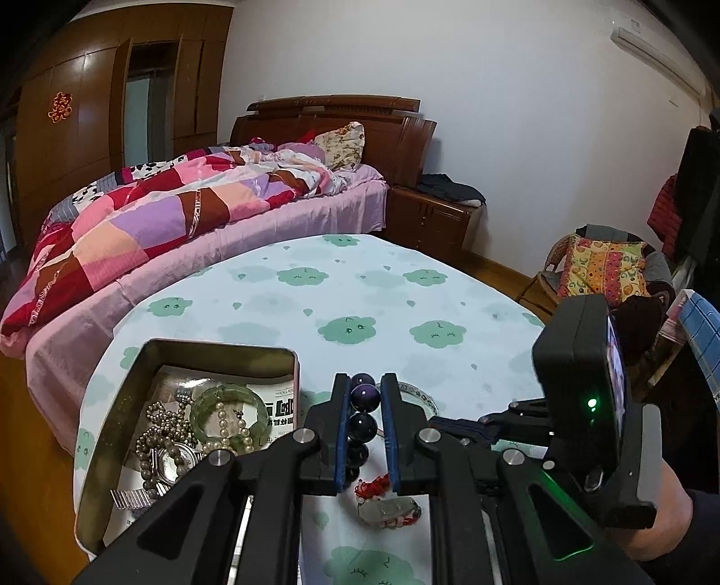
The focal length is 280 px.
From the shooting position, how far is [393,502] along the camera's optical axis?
0.161 m

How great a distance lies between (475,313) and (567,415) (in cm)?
28.8

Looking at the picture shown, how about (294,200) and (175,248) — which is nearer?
(175,248)

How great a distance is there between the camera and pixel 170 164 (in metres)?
1.441

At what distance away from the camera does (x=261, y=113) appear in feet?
6.528

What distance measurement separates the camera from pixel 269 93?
1.969 meters

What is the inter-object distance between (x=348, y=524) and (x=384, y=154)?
182.0cm

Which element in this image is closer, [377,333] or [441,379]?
[441,379]

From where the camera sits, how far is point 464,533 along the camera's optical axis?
41mm

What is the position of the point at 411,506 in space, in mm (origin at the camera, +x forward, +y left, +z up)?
(160, -35, -140)

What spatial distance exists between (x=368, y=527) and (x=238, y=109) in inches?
136.37

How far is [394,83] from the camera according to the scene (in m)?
1.453

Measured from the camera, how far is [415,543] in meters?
0.137

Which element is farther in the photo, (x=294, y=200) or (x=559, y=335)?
(x=294, y=200)

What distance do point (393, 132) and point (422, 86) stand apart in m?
0.456

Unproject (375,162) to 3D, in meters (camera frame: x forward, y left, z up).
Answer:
(1.606, -0.084, 0.953)

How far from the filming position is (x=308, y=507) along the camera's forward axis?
6.06 inches

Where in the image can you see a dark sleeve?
(702, 530)
